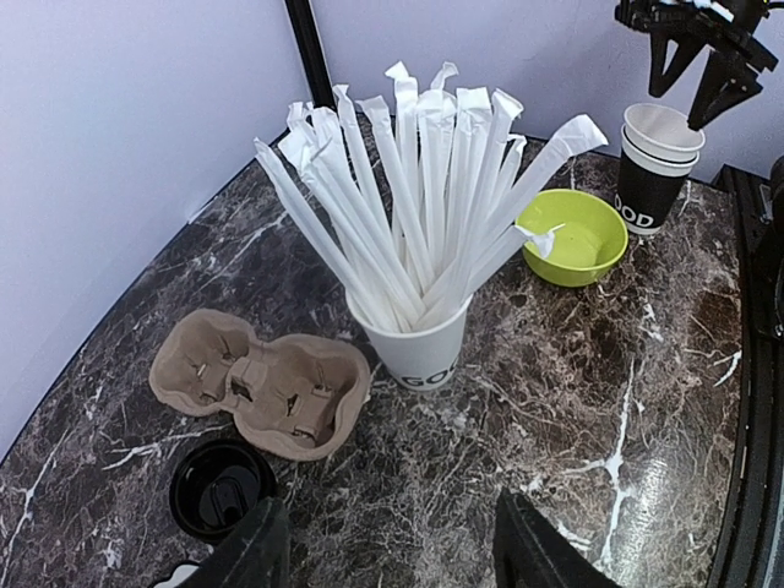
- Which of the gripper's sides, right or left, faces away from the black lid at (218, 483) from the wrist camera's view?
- right
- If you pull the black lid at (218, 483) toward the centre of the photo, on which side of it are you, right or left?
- right
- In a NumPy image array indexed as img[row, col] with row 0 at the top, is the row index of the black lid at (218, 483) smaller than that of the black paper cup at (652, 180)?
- no
